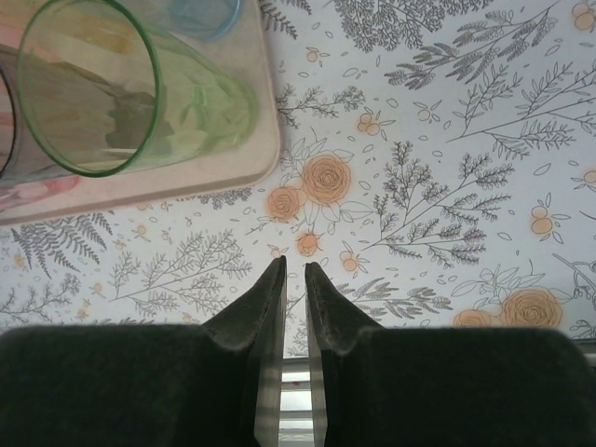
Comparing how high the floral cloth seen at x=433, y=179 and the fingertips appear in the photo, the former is higher.
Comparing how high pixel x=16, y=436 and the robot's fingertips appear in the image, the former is lower.
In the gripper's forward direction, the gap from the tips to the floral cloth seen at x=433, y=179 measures 4.6 inches.
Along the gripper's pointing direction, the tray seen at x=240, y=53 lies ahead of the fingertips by 8.1 inches.
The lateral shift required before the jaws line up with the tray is 1.8 inches to the left.
